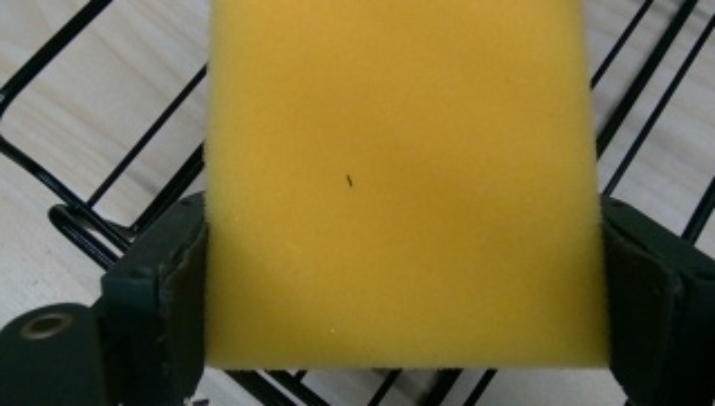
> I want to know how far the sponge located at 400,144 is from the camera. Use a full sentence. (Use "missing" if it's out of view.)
The range from the camera to the sponge located at 400,144 is 84 millimeters.
